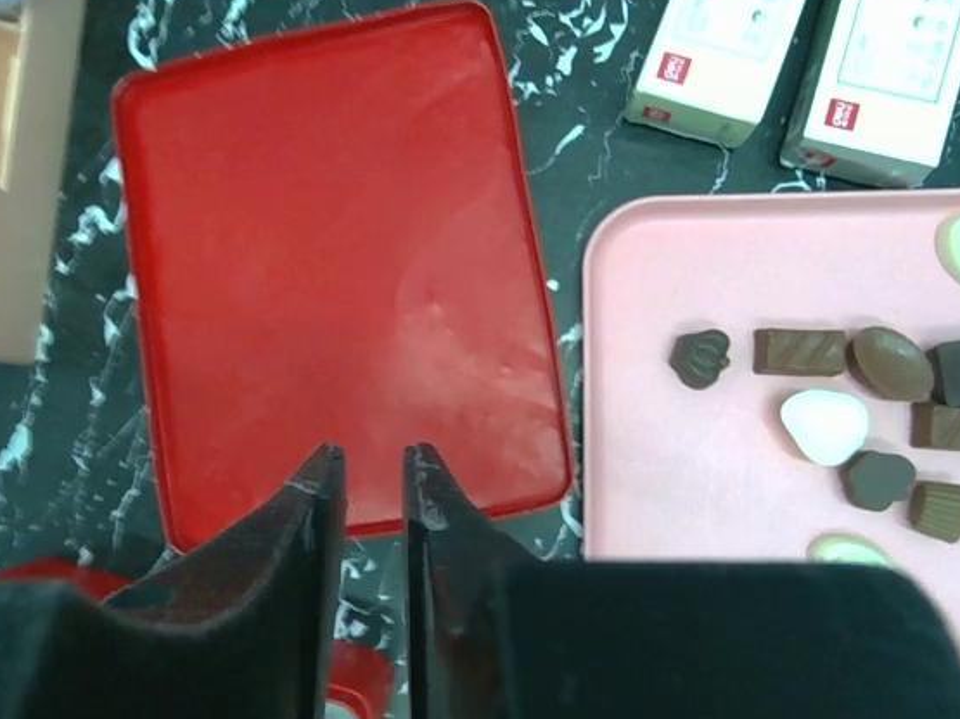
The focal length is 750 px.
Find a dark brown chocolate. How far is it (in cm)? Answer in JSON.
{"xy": [798, 353], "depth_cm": 32.5}
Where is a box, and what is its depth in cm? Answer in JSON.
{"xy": [900, 18], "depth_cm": 31.1}
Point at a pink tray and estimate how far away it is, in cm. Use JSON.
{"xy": [736, 263], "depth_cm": 34.5}
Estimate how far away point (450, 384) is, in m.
0.36
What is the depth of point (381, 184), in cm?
37.4
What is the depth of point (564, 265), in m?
0.36
